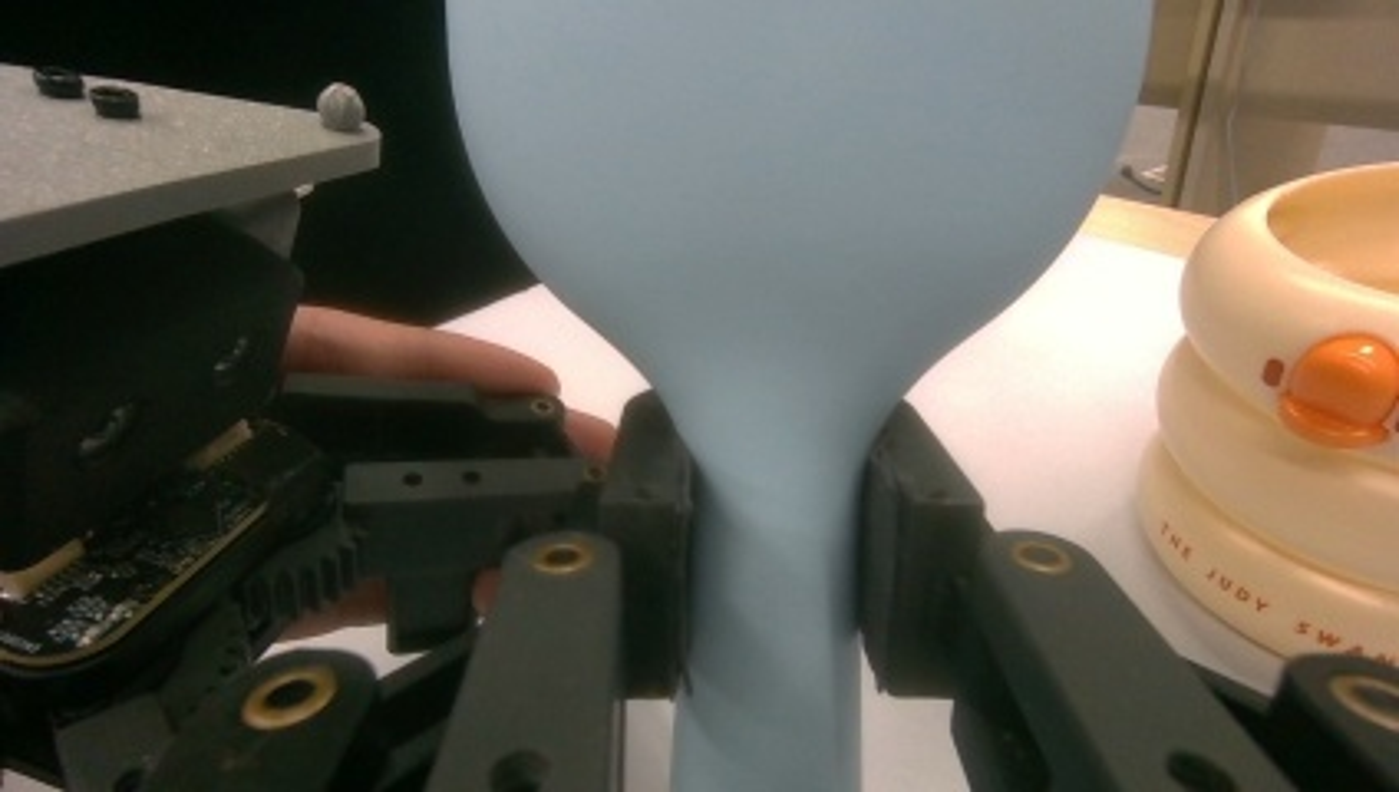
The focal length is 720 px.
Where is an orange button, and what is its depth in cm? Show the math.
Location: (1344, 387)
Edge pixels: (1339, 338), (1339, 447)
Size in pixels = 447 - 338 = 109 px
Actual size ≈ 2.1 cm
Distance from the camera = focal length × actual size / size in pixels = 720 × 2.1 / 109 = 13.9 cm
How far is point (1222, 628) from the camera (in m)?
0.19
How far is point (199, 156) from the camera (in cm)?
9.5
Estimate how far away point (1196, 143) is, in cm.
145.1
